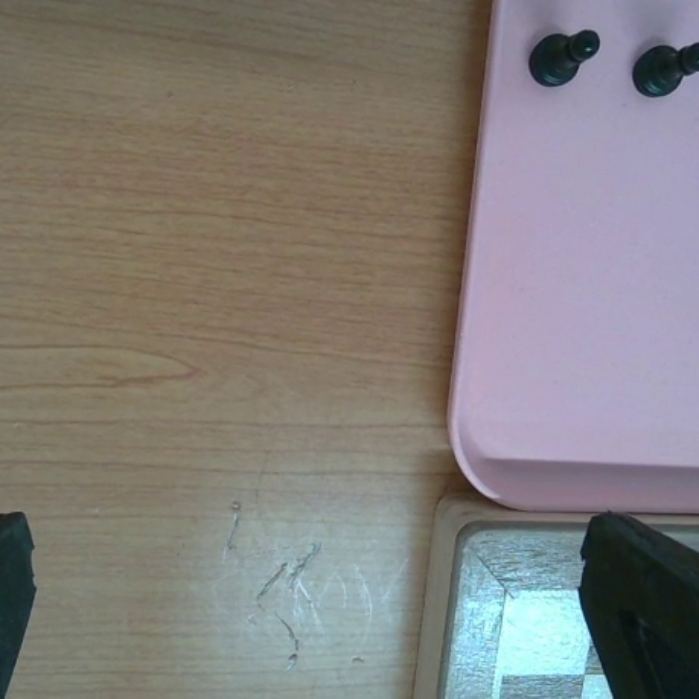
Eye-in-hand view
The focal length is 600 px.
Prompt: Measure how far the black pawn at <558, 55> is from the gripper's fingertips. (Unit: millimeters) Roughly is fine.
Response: 170 millimetres

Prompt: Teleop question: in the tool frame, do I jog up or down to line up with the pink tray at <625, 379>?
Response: down

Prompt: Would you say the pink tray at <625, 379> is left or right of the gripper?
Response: right

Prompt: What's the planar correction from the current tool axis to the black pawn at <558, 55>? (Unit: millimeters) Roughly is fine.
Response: 78 millimetres to the right; 74 millimetres up

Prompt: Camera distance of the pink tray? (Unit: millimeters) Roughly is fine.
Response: 214 millimetres

